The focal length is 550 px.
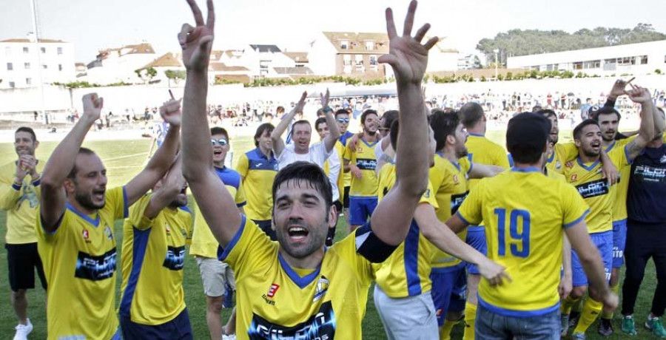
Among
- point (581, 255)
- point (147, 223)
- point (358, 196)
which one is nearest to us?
point (581, 255)

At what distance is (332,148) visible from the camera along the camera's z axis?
927cm

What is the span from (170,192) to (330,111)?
5.47m

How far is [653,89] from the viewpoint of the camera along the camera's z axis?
53375mm

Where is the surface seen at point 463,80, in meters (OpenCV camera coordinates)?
(14.51, -9.99, 61.66)

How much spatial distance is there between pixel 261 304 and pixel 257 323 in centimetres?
9

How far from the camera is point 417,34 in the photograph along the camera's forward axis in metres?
2.10

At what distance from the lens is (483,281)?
3982mm

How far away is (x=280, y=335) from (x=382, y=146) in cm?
459

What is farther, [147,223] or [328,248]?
[147,223]

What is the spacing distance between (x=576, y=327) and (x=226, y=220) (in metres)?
5.29

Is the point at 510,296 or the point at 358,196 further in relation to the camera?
the point at 358,196

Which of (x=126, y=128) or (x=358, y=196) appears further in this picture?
(x=126, y=128)

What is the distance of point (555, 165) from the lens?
6.24 m

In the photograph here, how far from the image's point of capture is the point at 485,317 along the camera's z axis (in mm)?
3973

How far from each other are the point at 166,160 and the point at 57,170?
31.2 inches

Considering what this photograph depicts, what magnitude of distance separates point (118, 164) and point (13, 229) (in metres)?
16.2

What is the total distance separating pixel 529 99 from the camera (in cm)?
5041

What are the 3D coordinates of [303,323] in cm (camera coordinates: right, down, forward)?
(-13, 65, 236)

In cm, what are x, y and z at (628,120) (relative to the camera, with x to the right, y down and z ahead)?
(1968, -333, 3694)

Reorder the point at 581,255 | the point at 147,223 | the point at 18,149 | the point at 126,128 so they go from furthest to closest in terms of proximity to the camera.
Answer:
the point at 126,128 → the point at 18,149 → the point at 147,223 → the point at 581,255

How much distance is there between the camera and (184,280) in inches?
337

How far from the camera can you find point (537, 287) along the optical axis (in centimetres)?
376
